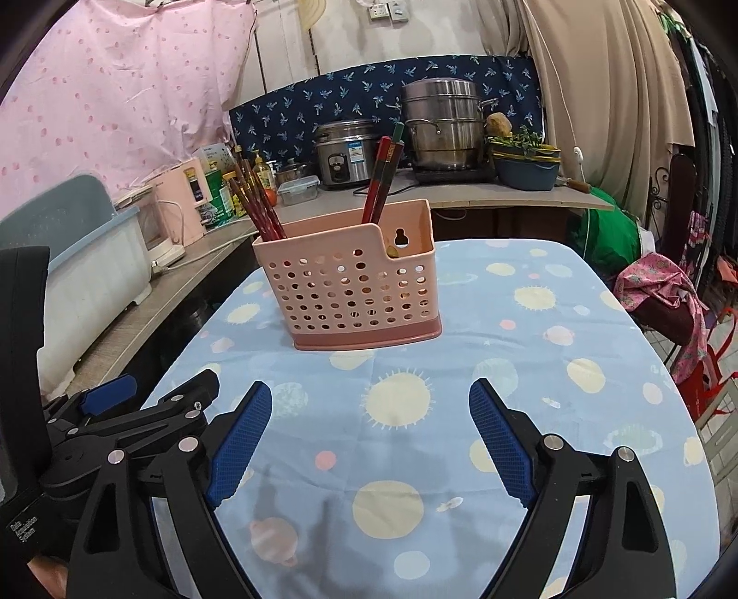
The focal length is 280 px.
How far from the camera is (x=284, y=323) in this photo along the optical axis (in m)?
0.410

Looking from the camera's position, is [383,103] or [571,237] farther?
[383,103]

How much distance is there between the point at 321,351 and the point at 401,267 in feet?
0.478

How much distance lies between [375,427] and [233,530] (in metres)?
0.166

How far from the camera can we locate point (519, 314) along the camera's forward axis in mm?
330

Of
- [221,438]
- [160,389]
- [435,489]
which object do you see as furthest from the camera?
[160,389]

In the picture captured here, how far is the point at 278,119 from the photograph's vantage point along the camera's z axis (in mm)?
1074

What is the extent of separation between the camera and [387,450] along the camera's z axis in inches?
8.82

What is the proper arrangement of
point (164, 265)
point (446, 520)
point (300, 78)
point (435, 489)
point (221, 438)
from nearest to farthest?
point (221, 438) < point (446, 520) < point (435, 489) < point (164, 265) < point (300, 78)

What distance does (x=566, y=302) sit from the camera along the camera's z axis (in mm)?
326

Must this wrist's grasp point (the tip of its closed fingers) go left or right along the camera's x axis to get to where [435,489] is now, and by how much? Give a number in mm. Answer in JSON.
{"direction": "right", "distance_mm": 49}

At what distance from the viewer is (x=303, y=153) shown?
1.195 m

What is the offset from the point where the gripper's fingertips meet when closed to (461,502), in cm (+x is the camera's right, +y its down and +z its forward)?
(6.7, 10.8, 4.3)

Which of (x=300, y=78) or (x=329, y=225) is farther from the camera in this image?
(x=300, y=78)

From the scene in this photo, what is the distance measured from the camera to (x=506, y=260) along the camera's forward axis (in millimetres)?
448

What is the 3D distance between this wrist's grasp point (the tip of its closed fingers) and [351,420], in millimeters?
145

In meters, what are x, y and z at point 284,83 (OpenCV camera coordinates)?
(-0.426, -1.118, 1.034)

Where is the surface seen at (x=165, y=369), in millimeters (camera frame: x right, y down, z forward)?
(-561, 163, 624)

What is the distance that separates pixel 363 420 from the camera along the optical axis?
25.5 centimetres

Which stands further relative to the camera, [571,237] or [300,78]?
[300,78]

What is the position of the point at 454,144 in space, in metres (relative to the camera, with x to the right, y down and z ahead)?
(0.269, -0.530, 0.780)

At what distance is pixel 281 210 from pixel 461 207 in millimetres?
590

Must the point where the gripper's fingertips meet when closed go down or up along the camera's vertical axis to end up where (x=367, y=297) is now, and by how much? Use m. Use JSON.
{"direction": "up", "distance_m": 0.050}

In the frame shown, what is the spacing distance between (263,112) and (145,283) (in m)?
1.076

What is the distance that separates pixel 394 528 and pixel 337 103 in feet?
4.527

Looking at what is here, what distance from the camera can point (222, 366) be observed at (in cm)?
35.2

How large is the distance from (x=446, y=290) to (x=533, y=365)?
0.179 metres
